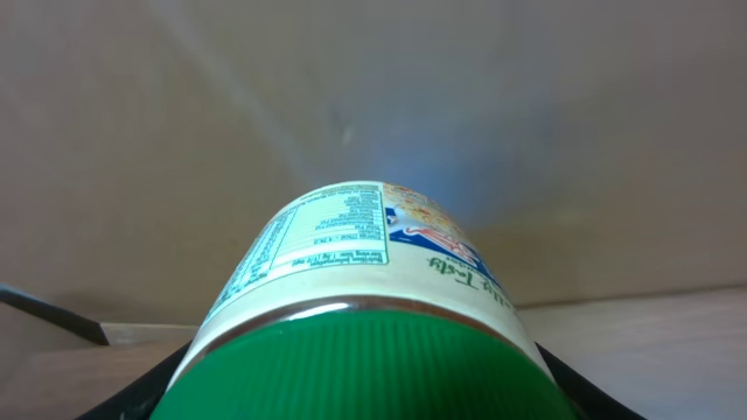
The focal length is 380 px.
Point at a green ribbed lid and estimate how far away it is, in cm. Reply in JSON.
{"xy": [390, 365], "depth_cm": 4.8}
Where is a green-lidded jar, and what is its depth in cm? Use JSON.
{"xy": [362, 327], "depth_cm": 5.2}
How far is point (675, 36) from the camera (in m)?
0.155
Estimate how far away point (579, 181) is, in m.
0.220
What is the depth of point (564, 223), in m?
0.248
